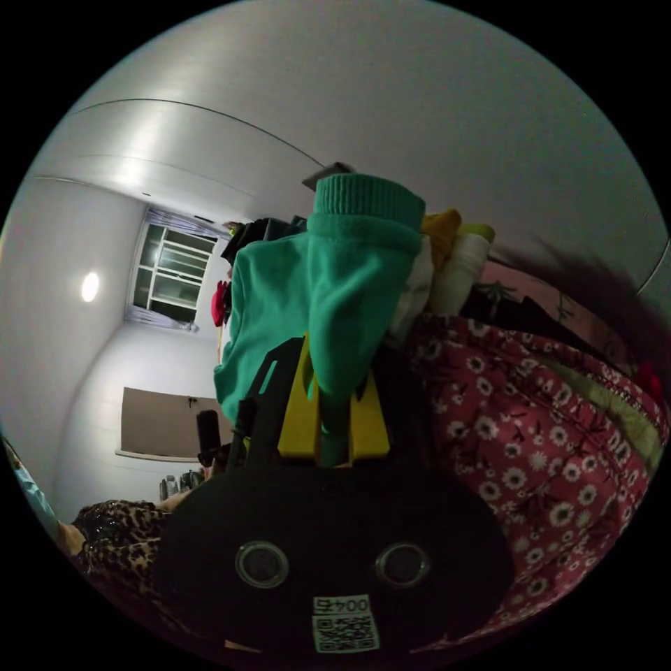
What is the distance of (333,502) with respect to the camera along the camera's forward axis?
1.66 inches

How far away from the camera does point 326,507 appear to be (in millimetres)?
41
